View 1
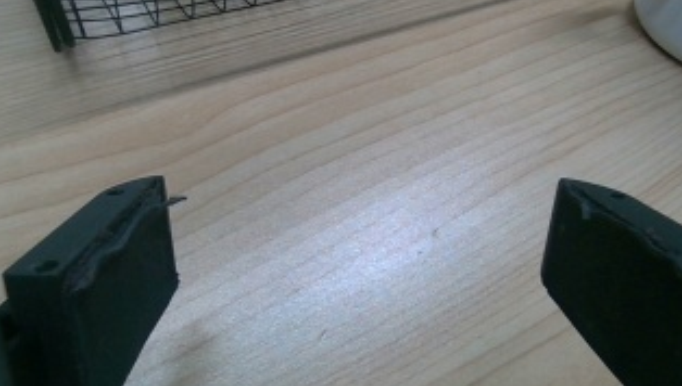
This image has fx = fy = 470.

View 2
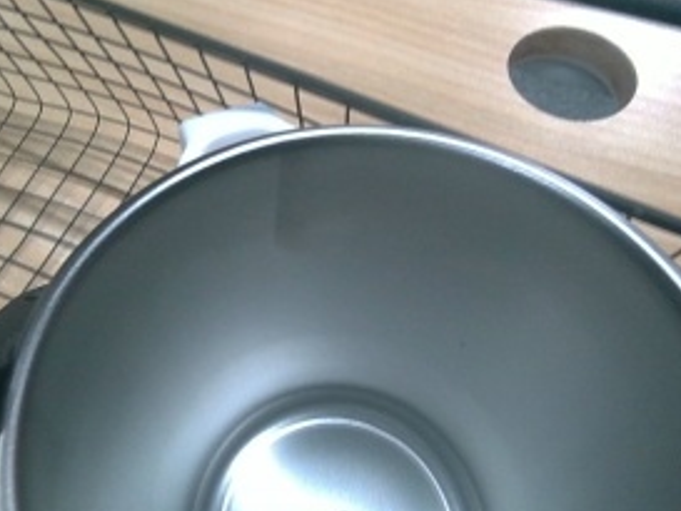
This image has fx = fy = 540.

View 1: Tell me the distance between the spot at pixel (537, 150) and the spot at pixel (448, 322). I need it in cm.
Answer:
8.2cm
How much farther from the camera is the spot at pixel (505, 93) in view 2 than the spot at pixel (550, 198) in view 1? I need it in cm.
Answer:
5.2cm
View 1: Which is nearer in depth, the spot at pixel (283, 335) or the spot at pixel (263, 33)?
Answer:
the spot at pixel (283, 335)
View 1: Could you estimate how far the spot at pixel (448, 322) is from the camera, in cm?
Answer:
13.7cm
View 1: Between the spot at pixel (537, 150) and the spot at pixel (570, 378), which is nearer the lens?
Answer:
the spot at pixel (570, 378)
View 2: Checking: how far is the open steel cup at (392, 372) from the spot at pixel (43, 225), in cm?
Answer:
15.0cm
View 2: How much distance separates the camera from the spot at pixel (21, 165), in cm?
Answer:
20.1cm
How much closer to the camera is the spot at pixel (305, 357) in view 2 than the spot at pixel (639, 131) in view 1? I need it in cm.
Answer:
9.7cm
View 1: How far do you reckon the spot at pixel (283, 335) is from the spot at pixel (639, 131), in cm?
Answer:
16.9cm
